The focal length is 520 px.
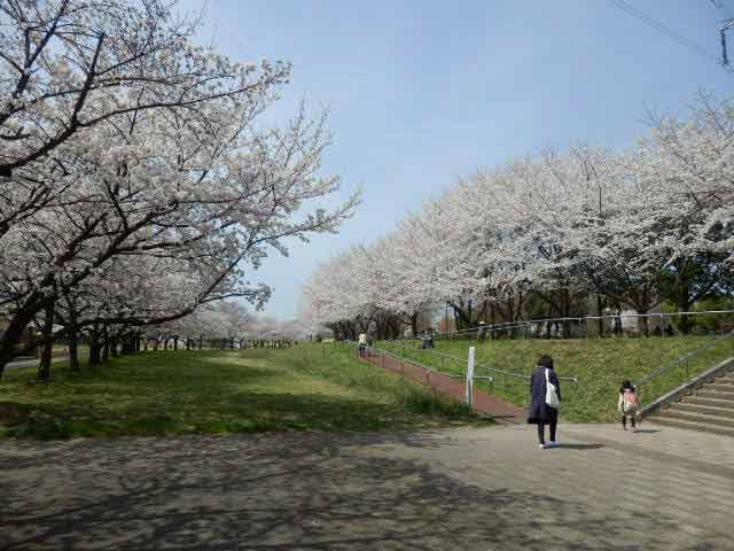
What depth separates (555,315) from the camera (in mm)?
38719

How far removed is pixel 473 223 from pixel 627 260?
33.3ft

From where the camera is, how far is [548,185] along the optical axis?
28094 mm

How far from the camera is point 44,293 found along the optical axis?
34.3ft

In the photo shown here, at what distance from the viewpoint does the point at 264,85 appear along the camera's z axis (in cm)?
832

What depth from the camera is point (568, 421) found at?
46.2 feet

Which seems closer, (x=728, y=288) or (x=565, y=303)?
(x=728, y=288)

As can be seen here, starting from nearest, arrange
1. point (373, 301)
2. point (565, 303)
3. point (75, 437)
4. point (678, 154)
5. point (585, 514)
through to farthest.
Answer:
point (585, 514) < point (75, 437) < point (678, 154) < point (565, 303) < point (373, 301)

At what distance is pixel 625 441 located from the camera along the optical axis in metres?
11.0

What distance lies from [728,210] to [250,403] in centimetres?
1635

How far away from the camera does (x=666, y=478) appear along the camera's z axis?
767 centimetres

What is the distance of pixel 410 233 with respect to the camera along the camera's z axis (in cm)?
4134

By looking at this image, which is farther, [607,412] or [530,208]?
[530,208]

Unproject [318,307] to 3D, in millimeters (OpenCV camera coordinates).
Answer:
(-6833, 4421, 72812)

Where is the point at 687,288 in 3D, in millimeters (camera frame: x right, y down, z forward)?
(14658, 603, 23750)

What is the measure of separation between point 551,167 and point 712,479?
23.7 metres

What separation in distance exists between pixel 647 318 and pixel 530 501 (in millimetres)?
18360

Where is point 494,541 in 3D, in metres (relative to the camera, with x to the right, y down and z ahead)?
(1.26, 2.61, 5.10)

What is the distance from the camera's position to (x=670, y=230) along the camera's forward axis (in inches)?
816

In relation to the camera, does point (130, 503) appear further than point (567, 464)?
No

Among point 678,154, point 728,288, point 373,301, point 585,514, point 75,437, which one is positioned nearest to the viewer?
point 585,514

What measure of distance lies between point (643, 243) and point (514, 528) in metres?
20.4

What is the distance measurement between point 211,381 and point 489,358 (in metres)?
12.0
